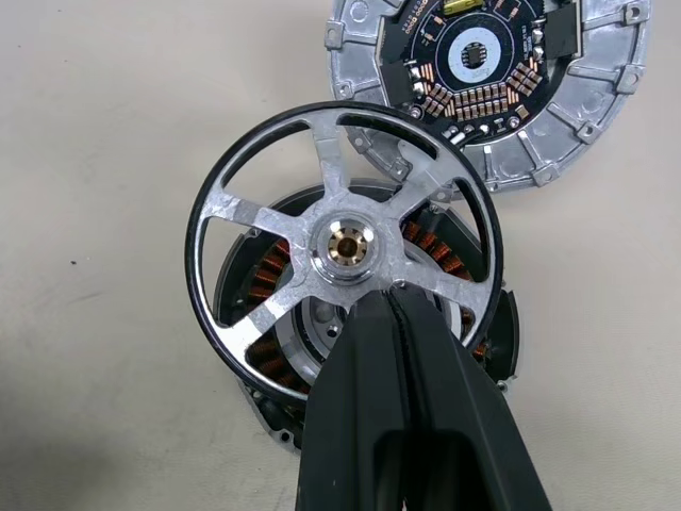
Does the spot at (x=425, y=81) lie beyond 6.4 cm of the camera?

yes

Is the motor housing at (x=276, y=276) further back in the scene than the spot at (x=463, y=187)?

yes

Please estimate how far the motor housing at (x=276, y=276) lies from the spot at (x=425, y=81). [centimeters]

My estimate is 8.1 cm.

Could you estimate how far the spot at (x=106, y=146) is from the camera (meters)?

0.175 m, roughly.

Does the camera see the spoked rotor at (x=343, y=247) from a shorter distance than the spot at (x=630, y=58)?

yes

